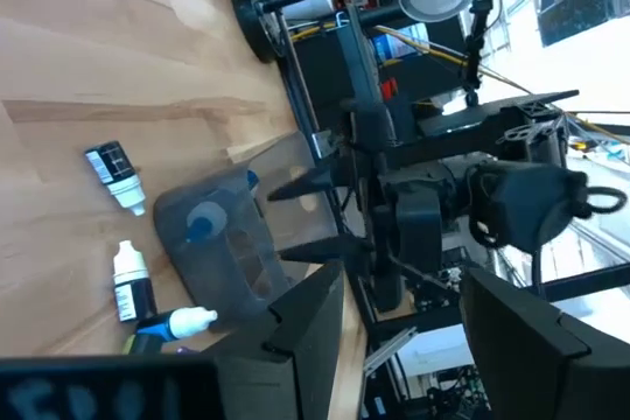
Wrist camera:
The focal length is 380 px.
Can u tell how long the bottle at 132,289 is
Measure in millimetres. No need to be exact. Say it as you would aloud.
forty-one millimetres

Measure how far the bottle at 132,289 and the white cap at 189,321 are from each other. Measure in millimetres. No need to be exact. Say it as you would aloud.
thirty-one millimetres

Need depth of the bottle at 132,289 from the camera. Measure in millimetres. No need to be exact. Say it as you would aloud.
one hundred eighty-four millimetres

